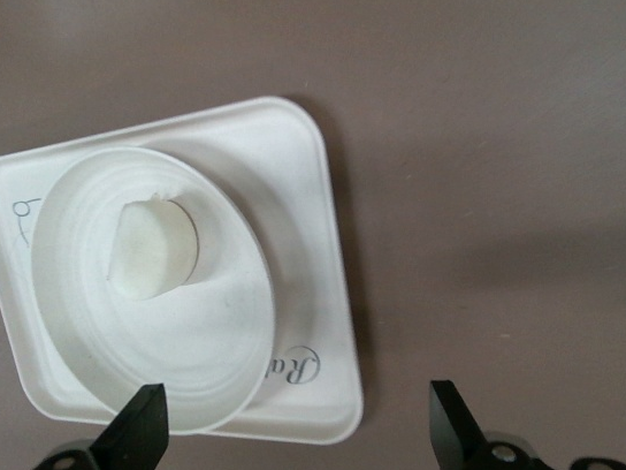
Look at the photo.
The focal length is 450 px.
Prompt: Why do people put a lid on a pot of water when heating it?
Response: The lid traps heat, so the water boils sooner.

Prompt: How far must the end effector move forward until its tips are level with the tray located at (302, 180), in cm? Digits only.
Response: 11

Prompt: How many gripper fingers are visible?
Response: Two gripper fingers.

Prompt: Is the arm lined up on the tray located at (302, 180), give or take 5 centimetres? Write 1 for yes and 0 for no.
Response: 0

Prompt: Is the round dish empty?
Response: No, there is a pale, rounded lump in it.

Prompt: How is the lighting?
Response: Fairly dim, with soft shadows.

